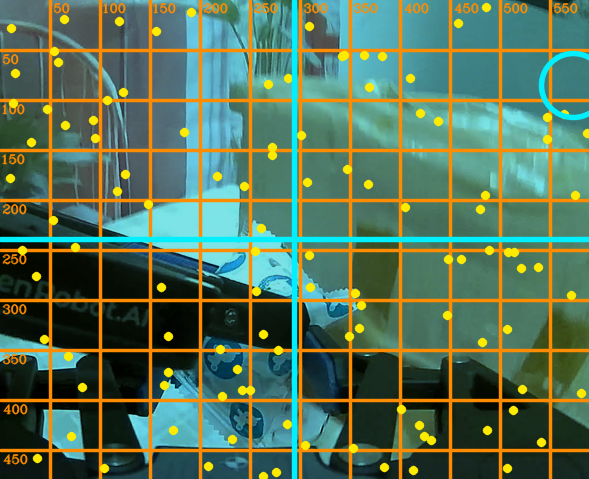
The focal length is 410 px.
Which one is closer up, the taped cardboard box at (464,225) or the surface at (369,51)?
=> the taped cardboard box at (464,225)
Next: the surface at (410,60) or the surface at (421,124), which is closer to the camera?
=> the surface at (421,124)
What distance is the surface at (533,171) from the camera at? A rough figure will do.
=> 6 inches
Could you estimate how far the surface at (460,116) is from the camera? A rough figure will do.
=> 7 inches
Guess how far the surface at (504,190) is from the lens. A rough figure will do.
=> 6 inches
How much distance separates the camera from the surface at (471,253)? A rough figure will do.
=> 7 inches
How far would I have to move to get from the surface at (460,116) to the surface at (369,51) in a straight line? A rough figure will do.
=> 41 inches
